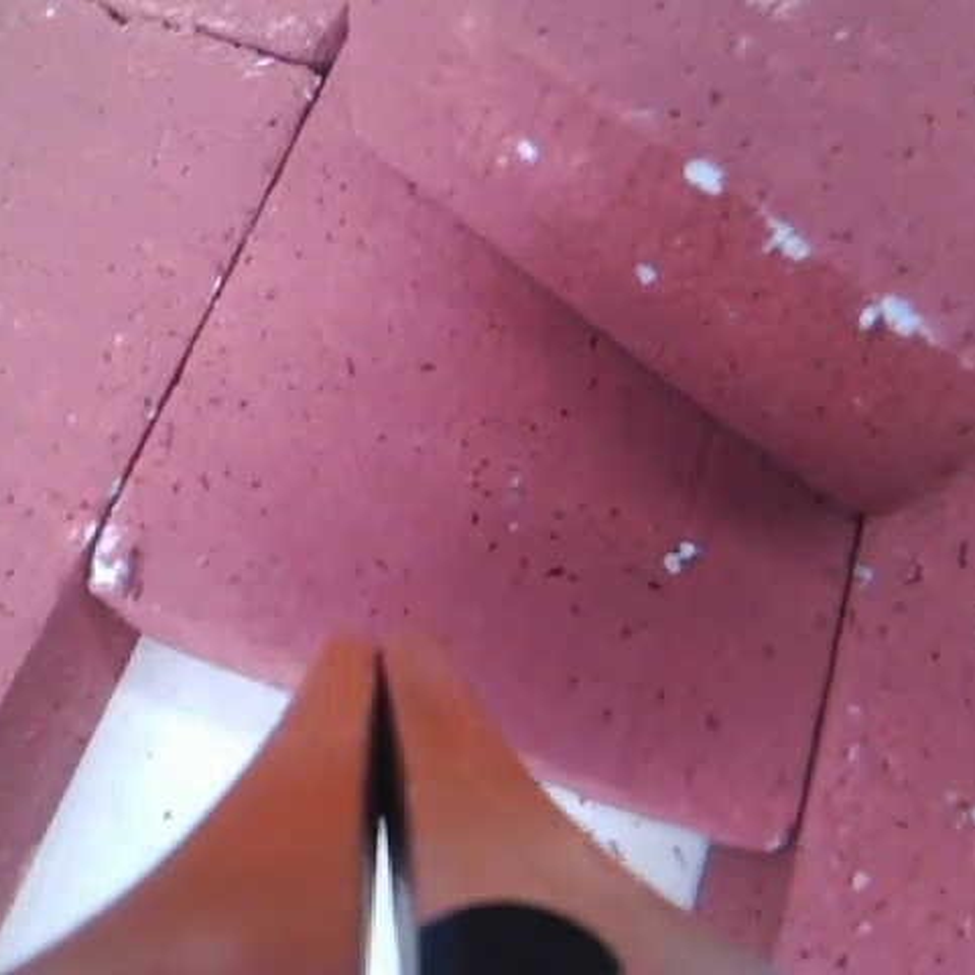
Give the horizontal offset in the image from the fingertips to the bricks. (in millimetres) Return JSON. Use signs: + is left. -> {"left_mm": -13}
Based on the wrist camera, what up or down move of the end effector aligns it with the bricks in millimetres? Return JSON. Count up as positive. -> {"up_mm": 10}
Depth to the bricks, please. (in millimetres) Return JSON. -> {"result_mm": 175}
